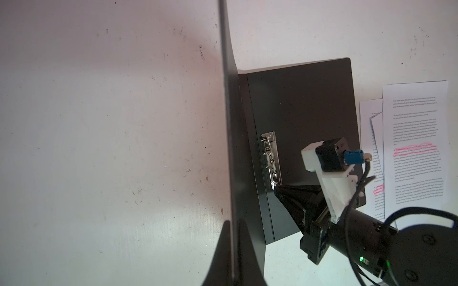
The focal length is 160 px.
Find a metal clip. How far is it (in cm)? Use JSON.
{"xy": [268, 137], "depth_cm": 29.8}
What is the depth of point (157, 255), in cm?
26.7
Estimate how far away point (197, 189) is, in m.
0.275
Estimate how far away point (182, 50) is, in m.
0.257
